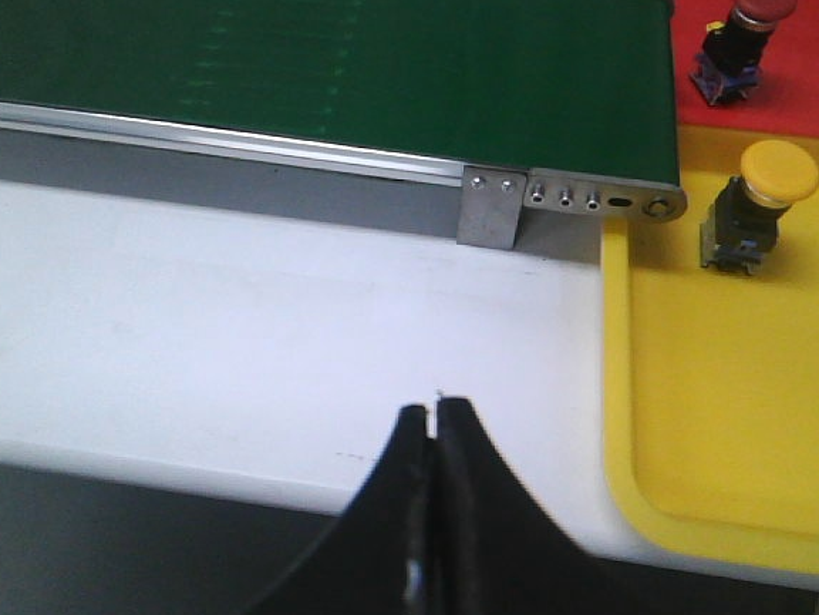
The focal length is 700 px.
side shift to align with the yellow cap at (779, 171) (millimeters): right by 167
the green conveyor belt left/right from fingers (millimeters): right by 28
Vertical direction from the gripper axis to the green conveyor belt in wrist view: up
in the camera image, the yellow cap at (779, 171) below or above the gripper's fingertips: above
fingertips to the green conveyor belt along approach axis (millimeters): 306
